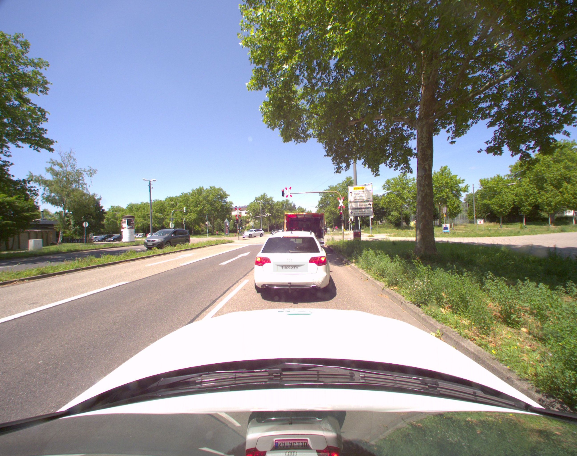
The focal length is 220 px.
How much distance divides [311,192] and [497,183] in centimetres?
4735

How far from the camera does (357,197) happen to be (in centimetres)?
1836

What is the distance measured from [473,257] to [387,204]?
50.3m

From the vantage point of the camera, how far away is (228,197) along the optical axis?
241 feet

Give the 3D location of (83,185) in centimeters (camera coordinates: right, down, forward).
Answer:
(-3180, -618, 3288)

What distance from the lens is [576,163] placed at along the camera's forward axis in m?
38.8

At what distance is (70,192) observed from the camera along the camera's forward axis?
30.3m

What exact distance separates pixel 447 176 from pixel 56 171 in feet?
229

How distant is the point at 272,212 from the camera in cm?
7788

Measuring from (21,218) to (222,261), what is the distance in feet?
88.0

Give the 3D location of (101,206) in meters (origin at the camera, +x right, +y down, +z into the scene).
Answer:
(-33.25, -3.54, 37.63)

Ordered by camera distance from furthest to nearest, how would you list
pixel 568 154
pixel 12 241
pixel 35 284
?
pixel 568 154, pixel 12 241, pixel 35 284

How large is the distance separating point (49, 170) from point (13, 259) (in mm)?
24600

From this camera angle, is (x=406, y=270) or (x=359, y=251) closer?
(x=406, y=270)

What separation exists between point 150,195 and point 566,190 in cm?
6098

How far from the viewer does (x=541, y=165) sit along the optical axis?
42.4 m

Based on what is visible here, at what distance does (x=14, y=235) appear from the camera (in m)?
22.7

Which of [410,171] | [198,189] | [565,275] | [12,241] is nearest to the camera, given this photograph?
[565,275]

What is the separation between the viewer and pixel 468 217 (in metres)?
60.2

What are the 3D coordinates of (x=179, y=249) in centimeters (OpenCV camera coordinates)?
(-828, 163, 1576)

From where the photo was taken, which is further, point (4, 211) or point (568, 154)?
point (568, 154)

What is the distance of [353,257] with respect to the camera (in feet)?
29.2

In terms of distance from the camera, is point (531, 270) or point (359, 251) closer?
point (531, 270)
